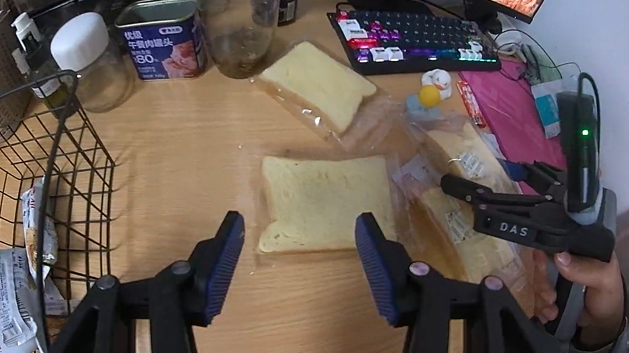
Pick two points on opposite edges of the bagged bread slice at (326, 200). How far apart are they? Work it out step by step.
Actual size: about 7.3 cm
Edges: (326, 161), (327, 250)
Size in pixels = sqrt((327 - 326)^2 + (250 - 161)^2) = 89 px
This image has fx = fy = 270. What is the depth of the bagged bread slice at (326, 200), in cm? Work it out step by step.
Depth = focal length * actual size / size in pixels = 270 * 7.3 / 89 = 22.1 cm
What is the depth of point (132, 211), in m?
0.207
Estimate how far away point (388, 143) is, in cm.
27.3
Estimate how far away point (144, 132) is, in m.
0.250
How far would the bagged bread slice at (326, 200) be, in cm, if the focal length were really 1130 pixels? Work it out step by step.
Depth = focal length * actual size / size in pixels = 1130 * 7.3 / 89 = 92.7 cm
